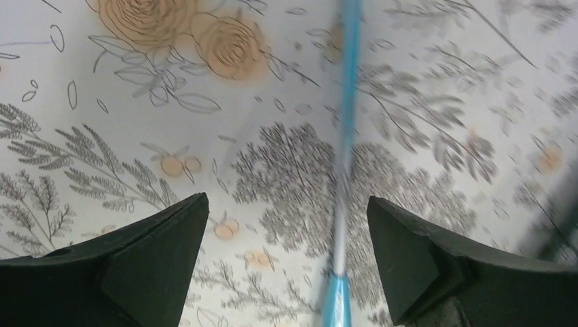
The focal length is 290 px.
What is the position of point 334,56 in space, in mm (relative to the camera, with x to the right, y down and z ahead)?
(21, -54, 142)

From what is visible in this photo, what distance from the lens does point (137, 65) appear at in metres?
0.136

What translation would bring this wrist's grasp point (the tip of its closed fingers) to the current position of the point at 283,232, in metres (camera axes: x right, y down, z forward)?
(-0.002, 0.020, 0.024)

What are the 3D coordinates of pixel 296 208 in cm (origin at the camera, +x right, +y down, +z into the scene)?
(0.3, 2.4, 16.9)

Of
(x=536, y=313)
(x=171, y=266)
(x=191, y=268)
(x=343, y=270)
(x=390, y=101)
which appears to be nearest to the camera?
(x=536, y=313)

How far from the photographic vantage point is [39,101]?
0.138 meters

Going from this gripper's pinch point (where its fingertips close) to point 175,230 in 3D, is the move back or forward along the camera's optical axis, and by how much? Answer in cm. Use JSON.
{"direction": "back", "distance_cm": 3.8}

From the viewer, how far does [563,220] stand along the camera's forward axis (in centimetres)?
18.8

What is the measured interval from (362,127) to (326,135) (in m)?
0.020

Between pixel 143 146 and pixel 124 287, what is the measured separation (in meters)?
0.089

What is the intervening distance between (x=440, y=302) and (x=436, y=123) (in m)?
0.107

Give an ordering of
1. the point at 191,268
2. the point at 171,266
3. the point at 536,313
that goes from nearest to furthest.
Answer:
1. the point at 536,313
2. the point at 171,266
3. the point at 191,268

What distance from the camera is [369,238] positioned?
180 millimetres

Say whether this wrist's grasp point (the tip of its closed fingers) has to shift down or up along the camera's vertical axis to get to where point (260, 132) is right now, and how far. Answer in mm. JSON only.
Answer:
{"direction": "up", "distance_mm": 36}

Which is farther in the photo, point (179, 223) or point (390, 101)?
point (390, 101)

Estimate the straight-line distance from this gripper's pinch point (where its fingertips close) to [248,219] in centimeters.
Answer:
3.1

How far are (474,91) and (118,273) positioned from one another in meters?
0.176

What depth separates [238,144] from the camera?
6.02 inches

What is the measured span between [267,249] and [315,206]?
4.0 centimetres

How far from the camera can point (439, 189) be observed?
172 millimetres

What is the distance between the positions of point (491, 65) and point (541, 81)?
3.1cm

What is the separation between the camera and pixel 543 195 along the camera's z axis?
18.0cm

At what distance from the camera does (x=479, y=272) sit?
0.206 feet

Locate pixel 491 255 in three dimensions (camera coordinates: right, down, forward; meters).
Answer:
(0.054, 0.024, 0.077)

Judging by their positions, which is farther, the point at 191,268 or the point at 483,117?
the point at 483,117

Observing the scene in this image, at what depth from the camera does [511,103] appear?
15.8cm

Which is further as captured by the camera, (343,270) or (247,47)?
(343,270)
